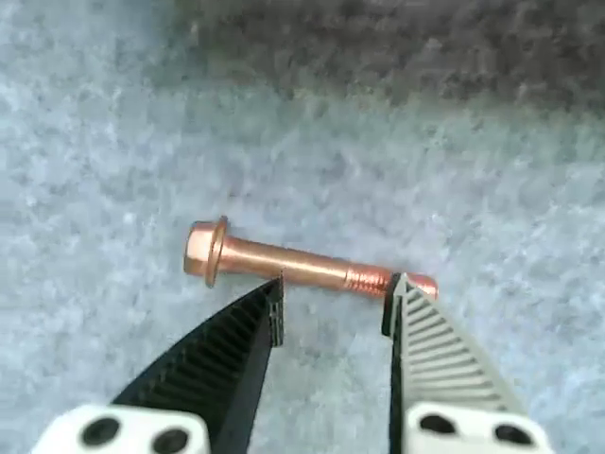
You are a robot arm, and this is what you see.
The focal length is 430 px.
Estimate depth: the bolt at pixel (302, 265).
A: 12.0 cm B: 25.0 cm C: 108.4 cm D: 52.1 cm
A
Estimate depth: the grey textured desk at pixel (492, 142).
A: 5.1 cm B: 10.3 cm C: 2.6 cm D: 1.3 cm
B
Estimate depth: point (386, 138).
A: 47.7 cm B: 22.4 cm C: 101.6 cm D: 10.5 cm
D
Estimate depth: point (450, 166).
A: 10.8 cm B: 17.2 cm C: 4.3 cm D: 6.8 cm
A
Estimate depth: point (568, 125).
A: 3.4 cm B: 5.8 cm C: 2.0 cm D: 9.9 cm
D
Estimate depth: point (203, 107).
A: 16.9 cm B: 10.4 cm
B
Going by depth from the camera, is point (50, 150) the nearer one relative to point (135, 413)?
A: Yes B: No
B
